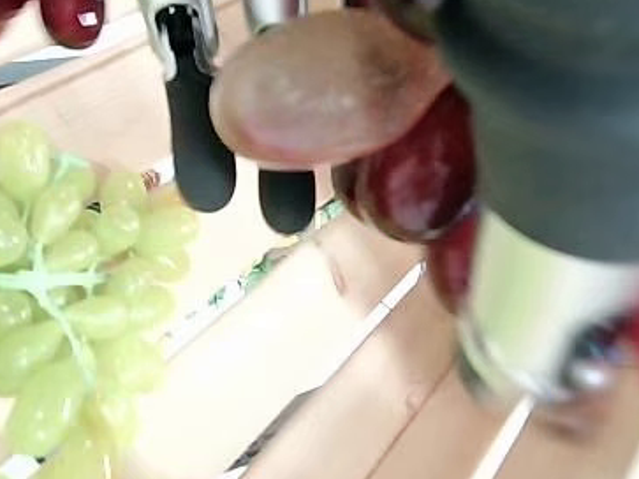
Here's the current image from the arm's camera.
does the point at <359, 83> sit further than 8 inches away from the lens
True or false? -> False
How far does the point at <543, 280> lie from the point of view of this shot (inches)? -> 3.1 inches
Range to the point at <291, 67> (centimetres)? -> 10.4 centimetres
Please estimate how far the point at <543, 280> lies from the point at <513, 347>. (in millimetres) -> 15 millimetres
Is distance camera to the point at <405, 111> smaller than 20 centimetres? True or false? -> True
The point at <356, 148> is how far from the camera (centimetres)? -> 10.8 centimetres
